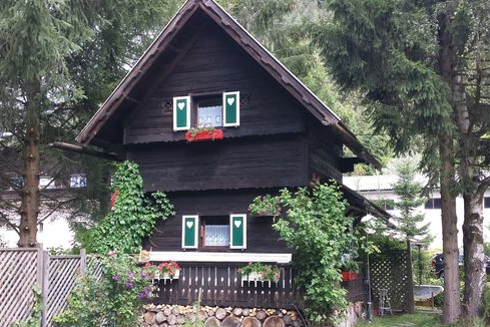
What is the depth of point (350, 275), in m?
11.504
